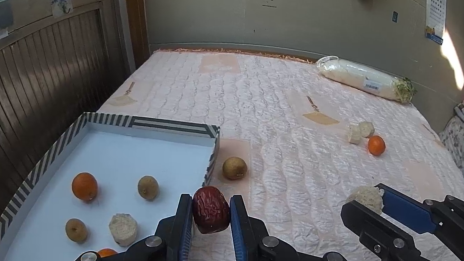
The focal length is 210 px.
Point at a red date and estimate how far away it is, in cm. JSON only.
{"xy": [209, 205], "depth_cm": 11.5}
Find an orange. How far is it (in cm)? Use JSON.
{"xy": [377, 146], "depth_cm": 27.0}
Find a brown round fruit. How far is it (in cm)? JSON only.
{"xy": [84, 183], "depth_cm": 20.6}
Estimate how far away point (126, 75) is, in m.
0.725
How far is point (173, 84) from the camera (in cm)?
44.4
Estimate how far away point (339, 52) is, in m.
0.675
